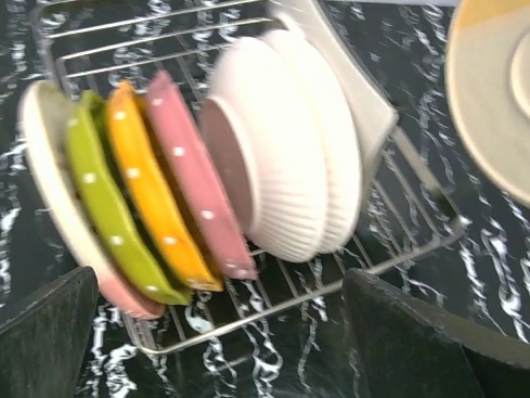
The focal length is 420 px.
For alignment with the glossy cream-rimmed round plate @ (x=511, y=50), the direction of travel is right.
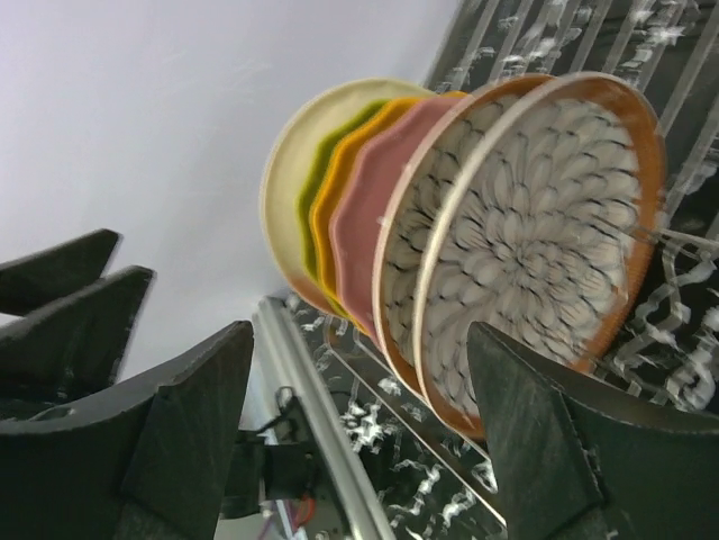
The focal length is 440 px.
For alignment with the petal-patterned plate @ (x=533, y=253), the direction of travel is right.
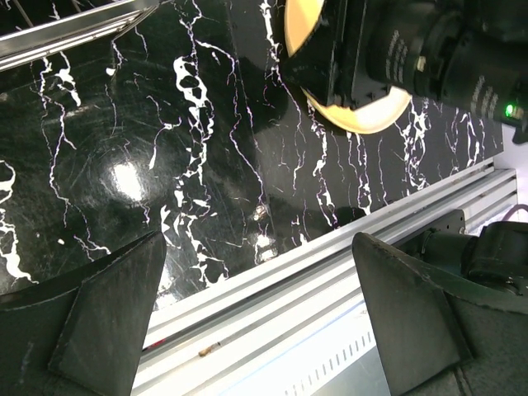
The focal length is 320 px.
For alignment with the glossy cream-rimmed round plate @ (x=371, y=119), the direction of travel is right.
